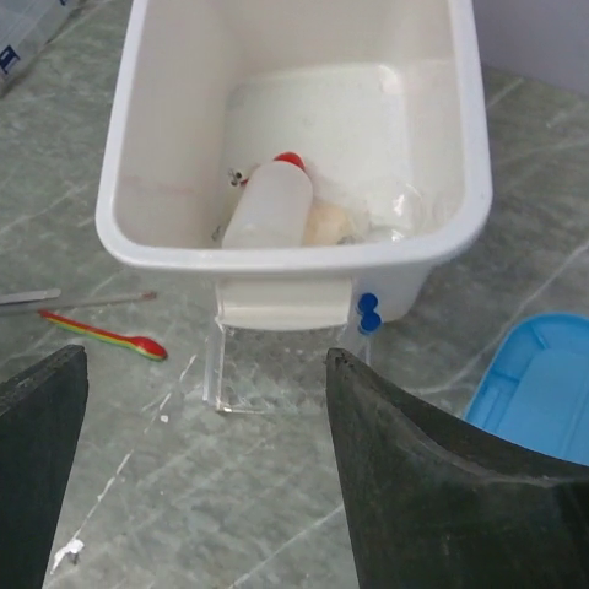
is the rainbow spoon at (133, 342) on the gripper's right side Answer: no
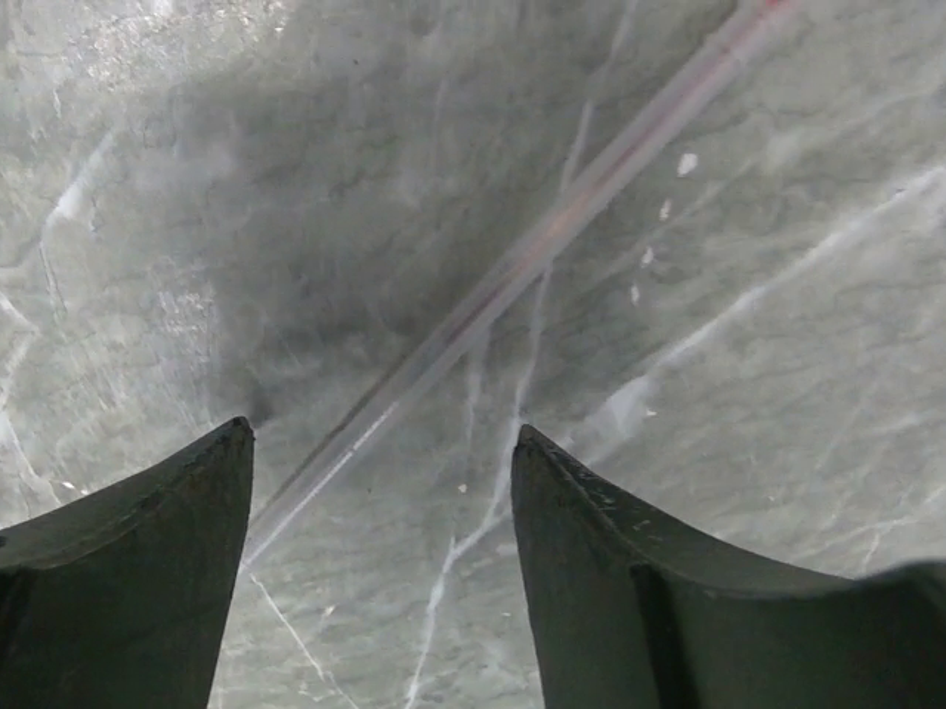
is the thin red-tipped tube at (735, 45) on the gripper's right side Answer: yes
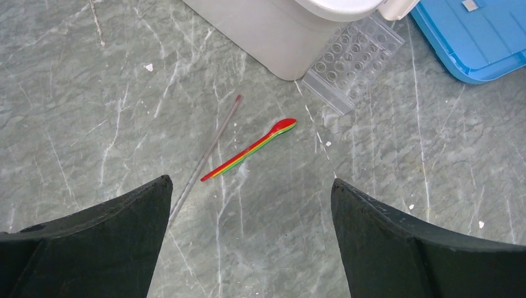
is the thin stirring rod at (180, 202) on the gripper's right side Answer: no
